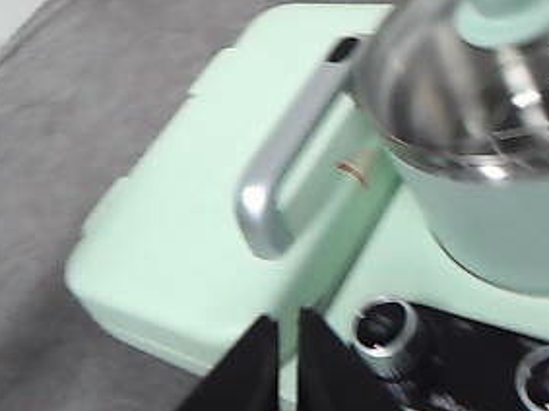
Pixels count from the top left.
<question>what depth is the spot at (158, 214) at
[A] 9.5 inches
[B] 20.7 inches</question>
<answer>B</answer>
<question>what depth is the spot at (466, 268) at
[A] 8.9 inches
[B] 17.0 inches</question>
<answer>B</answer>
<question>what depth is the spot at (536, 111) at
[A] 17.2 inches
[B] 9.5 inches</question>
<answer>A</answer>
